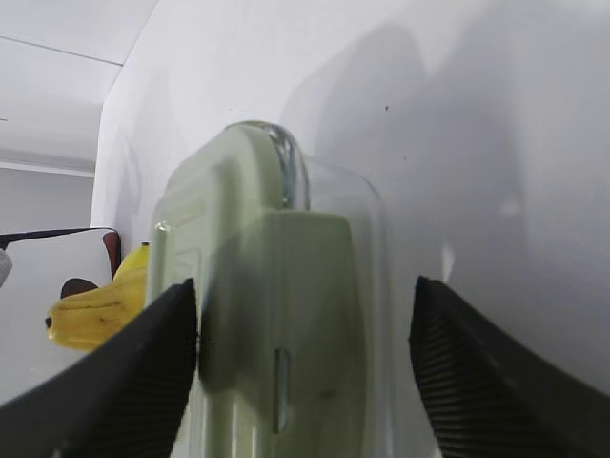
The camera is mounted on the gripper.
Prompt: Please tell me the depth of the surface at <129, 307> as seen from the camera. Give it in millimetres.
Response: 268 millimetres.

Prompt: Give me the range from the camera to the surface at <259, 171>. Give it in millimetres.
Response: 119 millimetres.

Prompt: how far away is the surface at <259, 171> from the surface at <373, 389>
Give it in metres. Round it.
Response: 0.08 metres.

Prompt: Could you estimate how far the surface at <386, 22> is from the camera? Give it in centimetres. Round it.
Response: 17 centimetres.

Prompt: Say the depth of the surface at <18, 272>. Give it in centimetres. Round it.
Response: 49 centimetres.

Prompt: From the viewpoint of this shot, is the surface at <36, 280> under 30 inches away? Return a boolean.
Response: True

